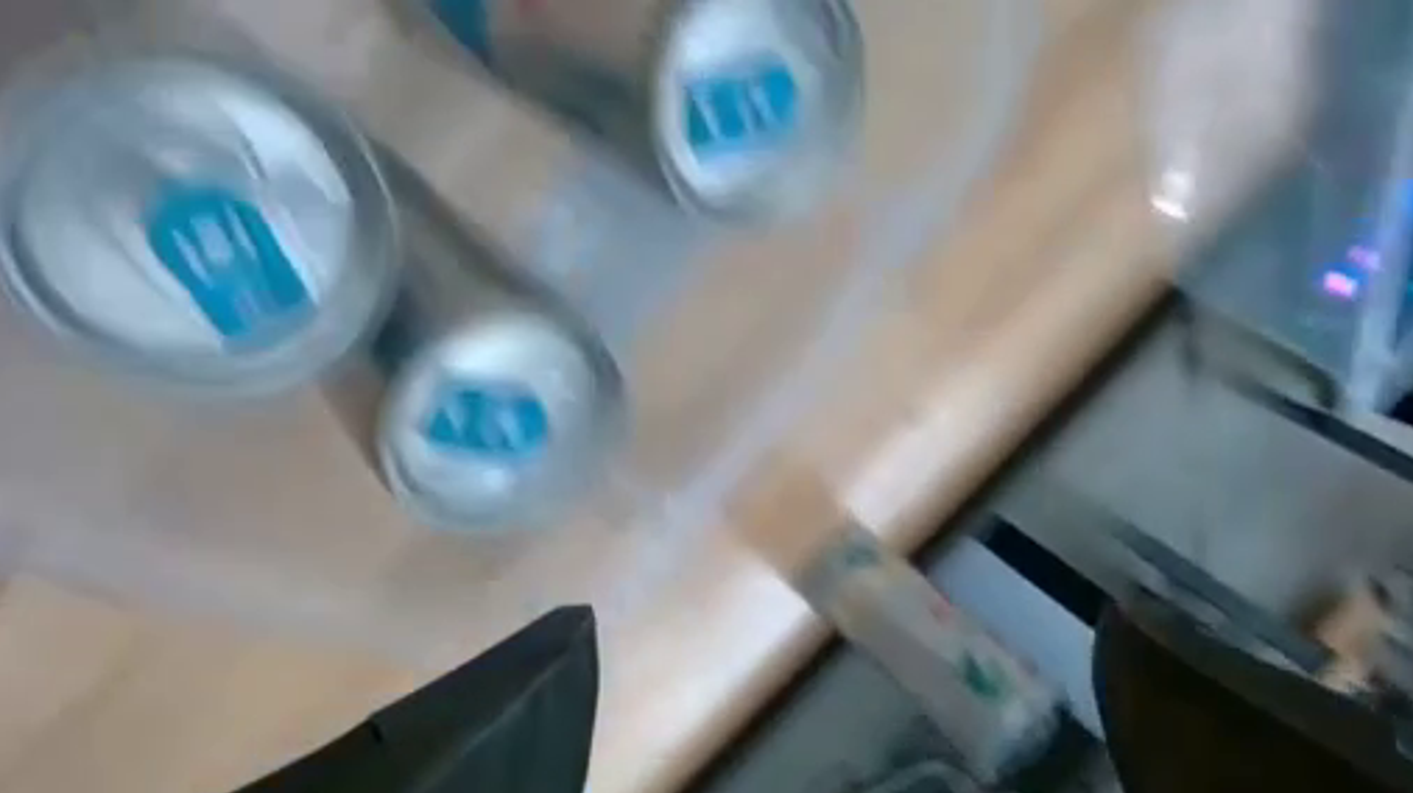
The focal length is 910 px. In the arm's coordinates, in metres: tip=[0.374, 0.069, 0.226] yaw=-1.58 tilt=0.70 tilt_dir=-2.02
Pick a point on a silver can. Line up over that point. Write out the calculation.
Silver can: at (487, 409)
Spot straight below the gripper: (510, 352)
Gap right in the picture ≈ -0.007 m
Gap up in the picture ≈ -0.010 m
Picture right, in the arm's axes = (cos(yaw), sin(yaw)) = (cos(-1.58), sin(-1.58)) = (-0.009, -1.000)
Picture up, in the arm's axes = (-sin(yaw), cos(yaw)) = (1.000, -0.009)
Move = gap right · picture right + gap up · picture up = -0.007 · (-0.009, -1.000) + (-0.010) · (1.000, -0.009) = (-0.010, 0.007) m
Target = tip + move = (0.374, 0.069) + (-0.010, 0.007) = (0.364, 0.076) m
Length of the move = √((-0.010)² + 0.007²) = 0.012 m
Lined up to begin with (within 0.02 m)? 0.012 < 0.02, so yes
